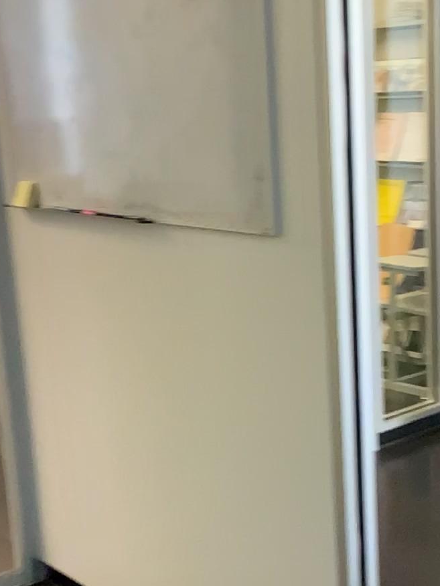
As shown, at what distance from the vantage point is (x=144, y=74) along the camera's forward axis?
2642 mm

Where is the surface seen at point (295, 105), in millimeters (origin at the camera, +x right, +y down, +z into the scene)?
(158, -393, 2235)

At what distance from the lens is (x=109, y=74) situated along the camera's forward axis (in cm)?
276

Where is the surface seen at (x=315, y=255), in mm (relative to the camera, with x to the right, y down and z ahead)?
(205, -80, 2284)

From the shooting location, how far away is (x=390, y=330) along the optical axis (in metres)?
4.78

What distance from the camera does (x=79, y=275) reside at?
3086mm

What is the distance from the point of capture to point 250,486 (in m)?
2.59

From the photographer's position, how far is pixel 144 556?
10.1ft

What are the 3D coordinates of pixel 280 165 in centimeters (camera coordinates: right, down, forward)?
(13, -28, 231)

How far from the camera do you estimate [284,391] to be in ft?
7.98

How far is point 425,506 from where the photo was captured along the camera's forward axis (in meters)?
3.90

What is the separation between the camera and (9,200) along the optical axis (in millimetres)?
3327
